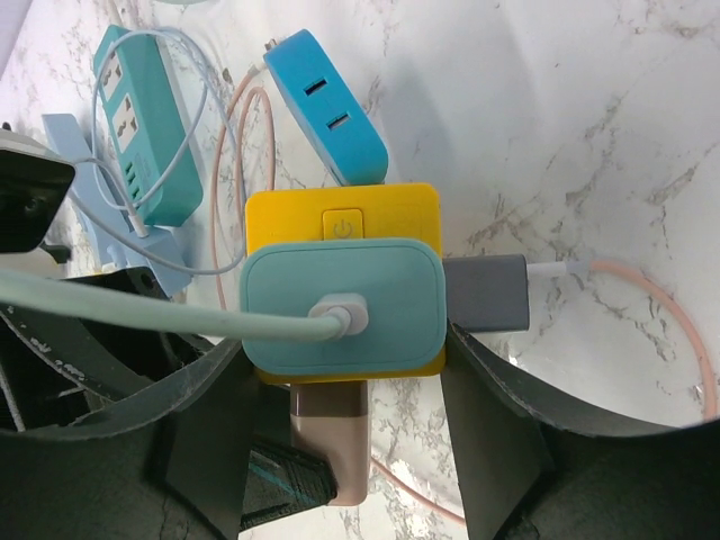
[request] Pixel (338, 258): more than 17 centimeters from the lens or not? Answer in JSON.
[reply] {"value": false}
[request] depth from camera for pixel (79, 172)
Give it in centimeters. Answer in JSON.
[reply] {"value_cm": 40.4}
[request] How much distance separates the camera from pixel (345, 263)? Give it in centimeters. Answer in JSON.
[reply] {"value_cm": 11.0}
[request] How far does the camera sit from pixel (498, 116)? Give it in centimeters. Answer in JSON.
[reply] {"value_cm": 18.3}
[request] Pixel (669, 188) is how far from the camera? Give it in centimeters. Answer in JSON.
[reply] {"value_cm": 14.8}
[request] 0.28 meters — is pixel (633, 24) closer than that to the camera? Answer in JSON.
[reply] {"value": true}
